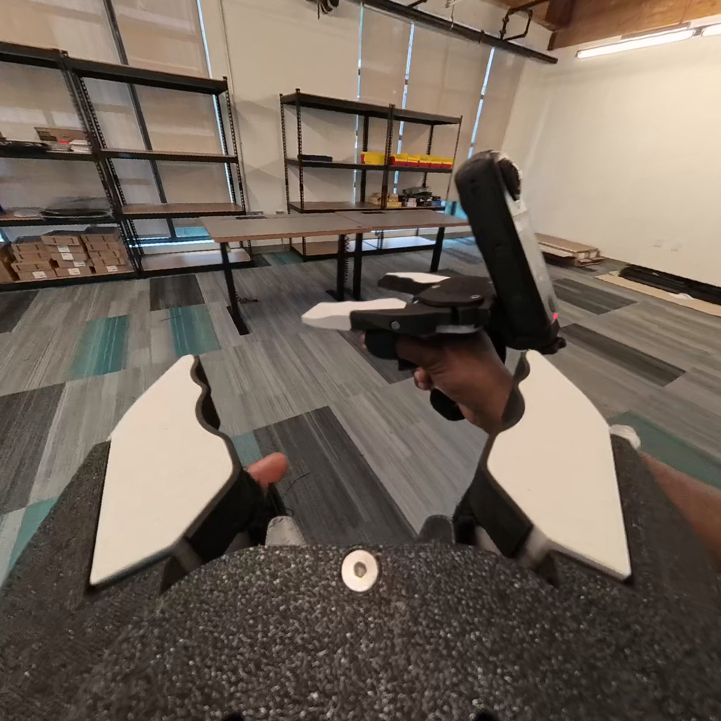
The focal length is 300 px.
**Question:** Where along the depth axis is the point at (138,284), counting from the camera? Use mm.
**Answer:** In this image, the depth of the point at (138,284) is roughly 3197 mm.

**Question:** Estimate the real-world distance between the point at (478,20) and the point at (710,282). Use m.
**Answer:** The distance of the point at (478,20) from the point at (710,282) is about 4.797 m.

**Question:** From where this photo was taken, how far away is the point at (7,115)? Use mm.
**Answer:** From where the picture was taken, the point at (7,115) is about 2769 mm away.

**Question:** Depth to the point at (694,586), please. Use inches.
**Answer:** In camera coordinates, the point at (694,586) has a depth of 2.0 in.

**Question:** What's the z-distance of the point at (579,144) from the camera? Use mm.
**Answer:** Measured from the camera, the point at (579,144) is 4915 mm away.

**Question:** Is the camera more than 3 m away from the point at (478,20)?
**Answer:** Yes

